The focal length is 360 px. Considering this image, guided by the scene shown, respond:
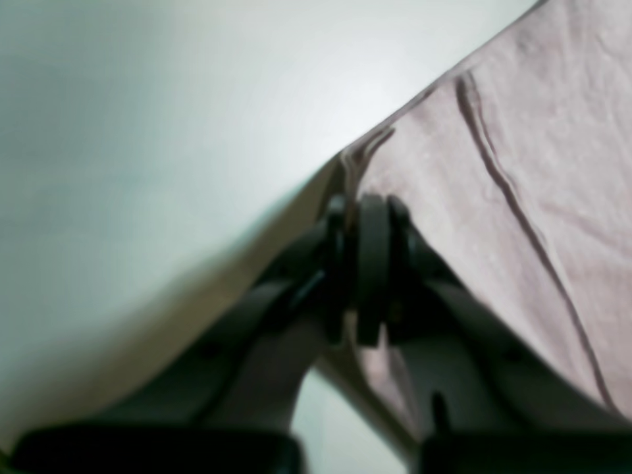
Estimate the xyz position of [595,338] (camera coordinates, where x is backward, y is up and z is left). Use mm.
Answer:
(-205, -64, -177)

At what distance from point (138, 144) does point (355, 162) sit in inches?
3.51

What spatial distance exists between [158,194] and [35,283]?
50mm

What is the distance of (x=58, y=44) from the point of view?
0.462 ft

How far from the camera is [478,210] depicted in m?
0.185

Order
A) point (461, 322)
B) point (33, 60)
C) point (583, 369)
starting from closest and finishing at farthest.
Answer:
point (461, 322) → point (33, 60) → point (583, 369)

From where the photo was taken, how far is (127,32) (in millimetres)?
147

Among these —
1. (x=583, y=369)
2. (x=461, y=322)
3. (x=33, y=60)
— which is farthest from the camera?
(x=583, y=369)

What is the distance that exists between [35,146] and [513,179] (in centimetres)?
21.8

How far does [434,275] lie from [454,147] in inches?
4.90

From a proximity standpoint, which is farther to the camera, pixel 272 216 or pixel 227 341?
pixel 272 216

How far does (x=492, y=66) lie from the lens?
193 mm

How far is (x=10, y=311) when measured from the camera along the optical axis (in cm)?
13.3

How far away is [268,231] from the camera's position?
0.157 m

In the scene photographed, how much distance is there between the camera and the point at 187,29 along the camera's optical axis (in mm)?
153

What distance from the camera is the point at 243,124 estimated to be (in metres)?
0.157

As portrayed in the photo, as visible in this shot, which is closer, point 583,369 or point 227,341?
point 227,341

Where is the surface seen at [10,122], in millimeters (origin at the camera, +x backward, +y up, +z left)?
(-136, 40, 104)

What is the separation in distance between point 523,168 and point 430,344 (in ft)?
0.534

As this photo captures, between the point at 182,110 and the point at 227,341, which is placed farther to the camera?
the point at 182,110

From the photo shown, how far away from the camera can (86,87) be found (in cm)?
14.2

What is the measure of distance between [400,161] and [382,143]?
0.013 metres

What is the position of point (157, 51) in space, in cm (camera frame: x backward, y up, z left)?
(-15.0, 7.3, 6.2)
